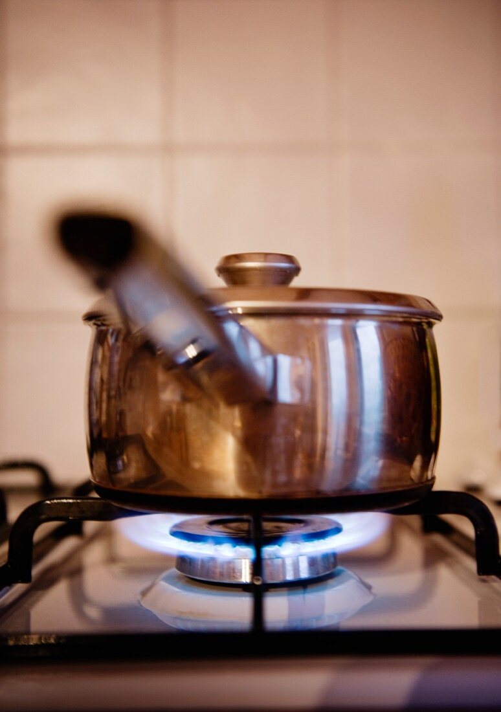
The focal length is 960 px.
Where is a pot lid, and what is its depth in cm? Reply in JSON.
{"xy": [279, 298], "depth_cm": 40.8}
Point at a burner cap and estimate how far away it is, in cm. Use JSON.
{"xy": [271, 549], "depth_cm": 47.3}
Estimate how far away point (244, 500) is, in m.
0.409
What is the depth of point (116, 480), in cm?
44.2
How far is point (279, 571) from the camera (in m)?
0.467
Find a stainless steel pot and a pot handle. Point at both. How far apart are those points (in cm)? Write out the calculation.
Stainless steel pot: pixel (254, 386), depth ≈ 40.6 cm
Pot handle: pixel (177, 312), depth ≈ 40.8 cm
Gap across the image ≈ 4.6 cm
Depth gap = 40.8 - 40.6 = 0.2 cm
Distance = √(gap across the image² + depth gap²) = √(4.6² + 0.2²) = 4.6 cm
